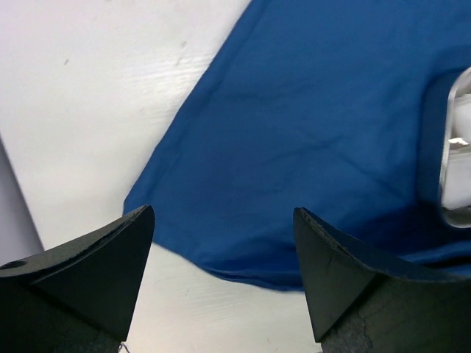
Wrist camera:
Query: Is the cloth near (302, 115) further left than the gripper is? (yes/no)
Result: No
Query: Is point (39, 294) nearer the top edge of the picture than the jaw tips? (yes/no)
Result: No.
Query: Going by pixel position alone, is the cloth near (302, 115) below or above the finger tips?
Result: The cloth near (302, 115) appears above the finger tips in the shot.
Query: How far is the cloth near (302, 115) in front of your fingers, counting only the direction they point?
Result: 15.4 cm along the approach axis.
